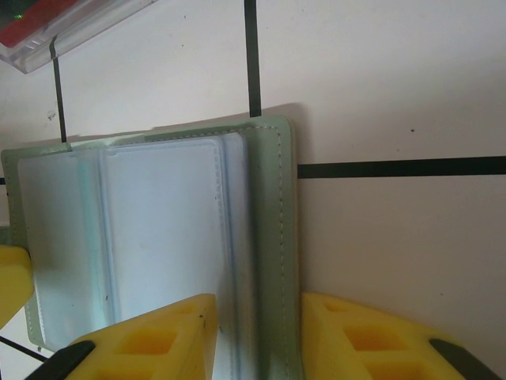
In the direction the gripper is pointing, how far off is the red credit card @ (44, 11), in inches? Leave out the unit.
3
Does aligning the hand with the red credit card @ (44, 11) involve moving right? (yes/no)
No
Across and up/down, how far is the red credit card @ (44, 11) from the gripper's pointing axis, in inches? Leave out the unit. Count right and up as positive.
[-3, 3]
